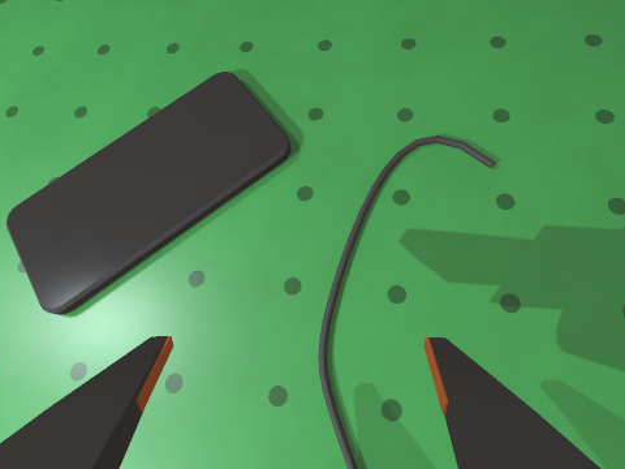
In terms of distance to the camera, between point [111, 103] and point [589, 227] the larger belongs to point [111, 103].
Point [388, 399] is at a depth of 7 in.
Along the camera's viewing axis, the phone at pixel [143, 190] is 9 in out.
Relative to the camera, point [399, 358] sits at a depth of 7 in.
The estimated depth of point [50, 298] from the camera is 8 in.
